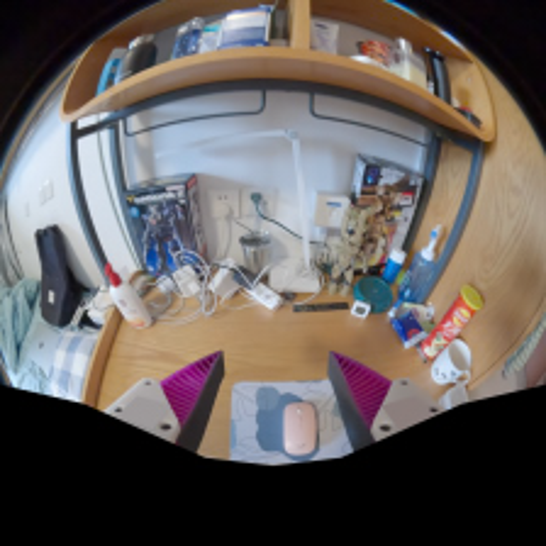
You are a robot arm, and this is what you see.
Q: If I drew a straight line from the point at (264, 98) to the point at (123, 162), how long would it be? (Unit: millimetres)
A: 429
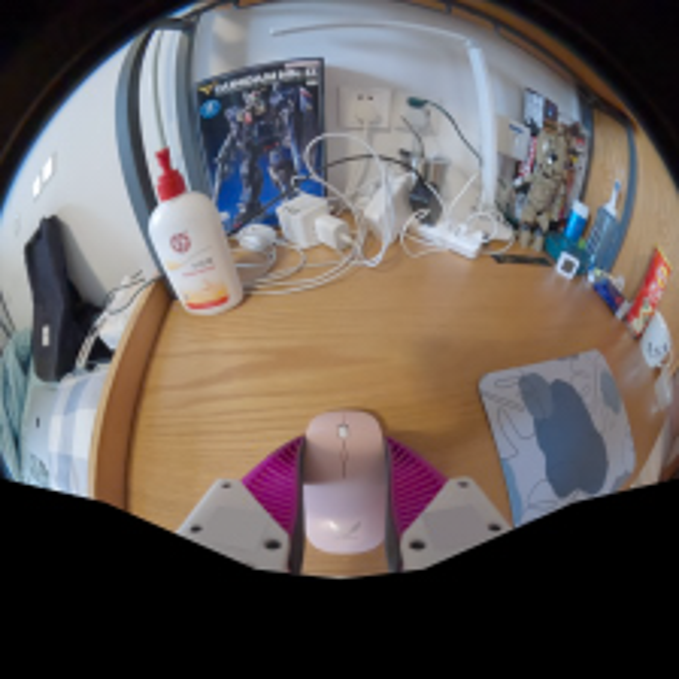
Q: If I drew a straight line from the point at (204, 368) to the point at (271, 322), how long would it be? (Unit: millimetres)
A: 90
